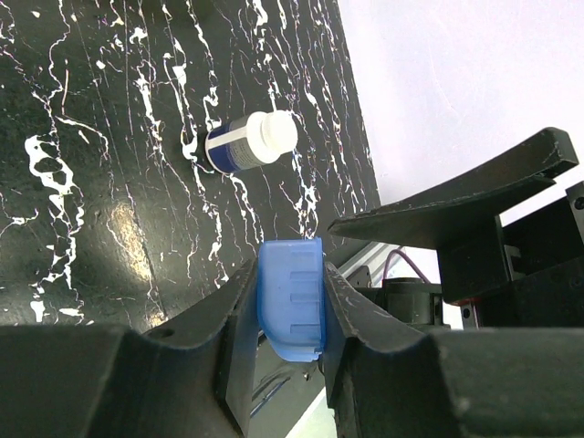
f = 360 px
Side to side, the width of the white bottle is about 4.8 cm.
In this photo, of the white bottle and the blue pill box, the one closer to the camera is the blue pill box.
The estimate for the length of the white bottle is 9.6 cm.
